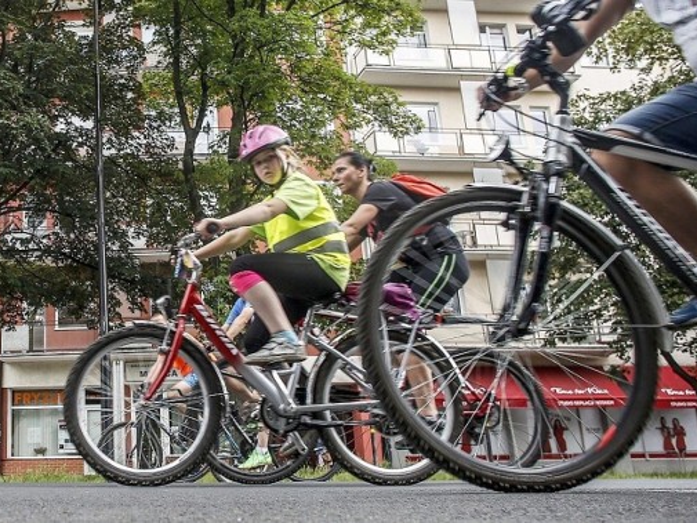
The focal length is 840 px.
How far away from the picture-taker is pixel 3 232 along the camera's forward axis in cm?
1643

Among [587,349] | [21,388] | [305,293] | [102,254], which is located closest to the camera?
[587,349]

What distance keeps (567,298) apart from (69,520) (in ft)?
4.38

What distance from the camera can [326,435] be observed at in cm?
382

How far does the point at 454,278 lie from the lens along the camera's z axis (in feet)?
8.59

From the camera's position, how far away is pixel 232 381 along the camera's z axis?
168 inches

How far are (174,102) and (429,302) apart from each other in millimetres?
14494

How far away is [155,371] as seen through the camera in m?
3.71

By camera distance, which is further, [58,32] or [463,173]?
[463,173]

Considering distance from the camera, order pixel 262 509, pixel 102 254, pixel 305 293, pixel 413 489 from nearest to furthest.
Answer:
pixel 262 509 → pixel 413 489 → pixel 305 293 → pixel 102 254

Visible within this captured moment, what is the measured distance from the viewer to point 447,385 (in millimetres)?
2404

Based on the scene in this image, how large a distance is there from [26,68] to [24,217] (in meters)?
3.09

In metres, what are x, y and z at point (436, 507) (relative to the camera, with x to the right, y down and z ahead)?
(0.20, 0.54, 1.85)

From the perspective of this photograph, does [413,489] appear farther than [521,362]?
Yes

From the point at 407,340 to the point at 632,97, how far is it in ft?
50.7

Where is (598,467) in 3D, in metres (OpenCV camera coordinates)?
(0.63, 0.52, 2.10)

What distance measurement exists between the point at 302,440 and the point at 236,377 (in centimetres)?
93

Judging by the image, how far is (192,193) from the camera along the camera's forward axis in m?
15.3

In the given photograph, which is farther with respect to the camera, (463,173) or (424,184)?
(463,173)

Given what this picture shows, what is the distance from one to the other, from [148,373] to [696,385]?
1364 cm

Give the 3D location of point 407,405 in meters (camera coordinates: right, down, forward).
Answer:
(0.14, 0.35, 2.03)

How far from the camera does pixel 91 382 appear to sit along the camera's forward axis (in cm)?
358

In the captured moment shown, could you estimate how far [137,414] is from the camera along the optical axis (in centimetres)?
381
